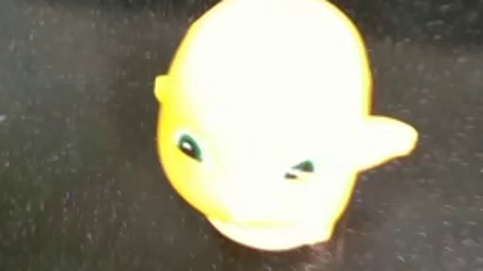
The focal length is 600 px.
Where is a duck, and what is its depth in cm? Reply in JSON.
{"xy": [269, 118], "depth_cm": 14.7}
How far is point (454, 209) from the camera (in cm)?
27.9
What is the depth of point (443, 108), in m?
0.296
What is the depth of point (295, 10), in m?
0.156
